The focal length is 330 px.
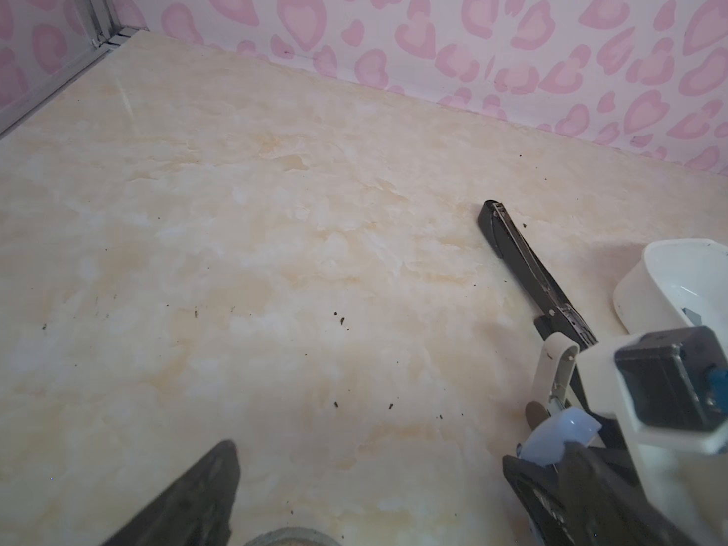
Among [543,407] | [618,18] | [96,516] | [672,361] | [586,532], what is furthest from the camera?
[618,18]

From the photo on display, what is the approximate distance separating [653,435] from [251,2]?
2.125 feet

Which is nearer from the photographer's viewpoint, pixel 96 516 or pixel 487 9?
pixel 96 516

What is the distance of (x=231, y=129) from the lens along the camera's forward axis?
1.386 feet

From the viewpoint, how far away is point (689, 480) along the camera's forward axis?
0.146m

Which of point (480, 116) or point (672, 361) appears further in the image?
point (480, 116)

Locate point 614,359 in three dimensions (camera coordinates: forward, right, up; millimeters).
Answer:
(135, 109, -35)

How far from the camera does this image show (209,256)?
1.027 ft

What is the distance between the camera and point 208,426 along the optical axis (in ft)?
0.775

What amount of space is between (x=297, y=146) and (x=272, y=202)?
0.328 feet

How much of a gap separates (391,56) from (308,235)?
36.8 cm

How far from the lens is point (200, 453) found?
22.6 cm

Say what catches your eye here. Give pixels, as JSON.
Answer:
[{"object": "grey ring", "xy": [287, 536]}]

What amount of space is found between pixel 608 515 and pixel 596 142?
2.389ft

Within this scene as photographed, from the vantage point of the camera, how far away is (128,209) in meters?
0.330

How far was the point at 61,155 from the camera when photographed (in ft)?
1.168

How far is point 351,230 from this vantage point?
35.7 cm

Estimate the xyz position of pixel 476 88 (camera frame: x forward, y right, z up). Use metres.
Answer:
(0.560, 0.196, 0.300)
